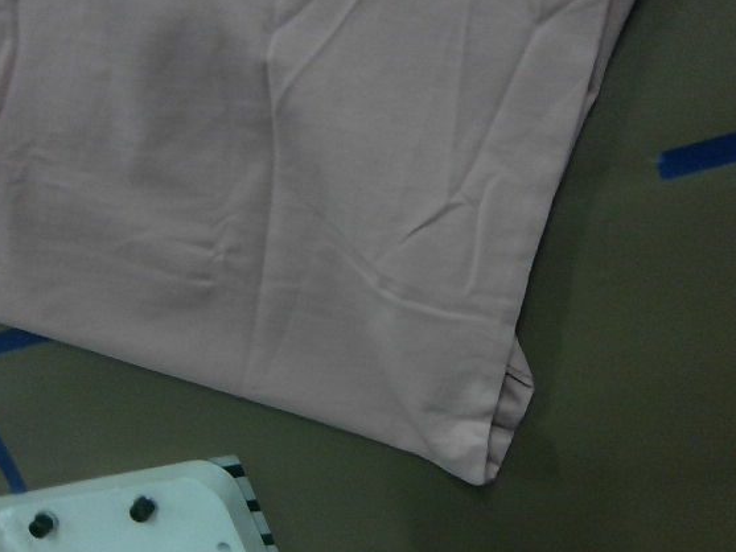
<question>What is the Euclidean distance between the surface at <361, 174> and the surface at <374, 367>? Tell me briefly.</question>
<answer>Around 82 mm, point to point.</answer>
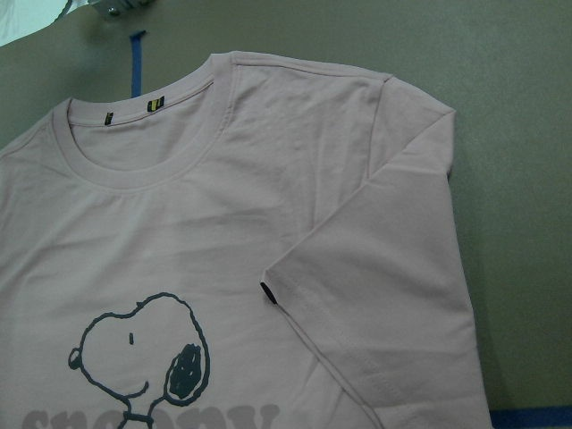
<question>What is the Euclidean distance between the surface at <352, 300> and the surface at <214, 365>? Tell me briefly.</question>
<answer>Around 105 mm, point to point.</answer>
